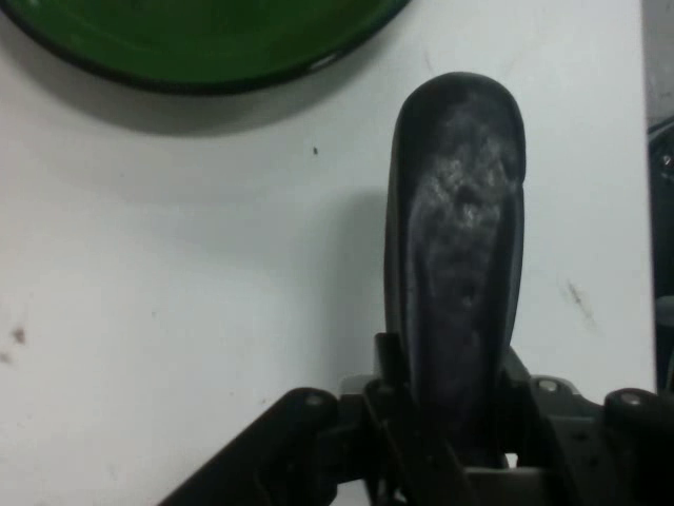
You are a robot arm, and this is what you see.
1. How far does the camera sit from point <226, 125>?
Approx. 285 mm
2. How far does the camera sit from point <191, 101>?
Approx. 285 mm
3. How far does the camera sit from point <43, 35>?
Approx. 265 mm
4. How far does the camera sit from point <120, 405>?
Approx. 280 mm
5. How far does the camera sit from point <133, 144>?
Approx. 284 mm
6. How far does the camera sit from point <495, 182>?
Approx. 156 mm
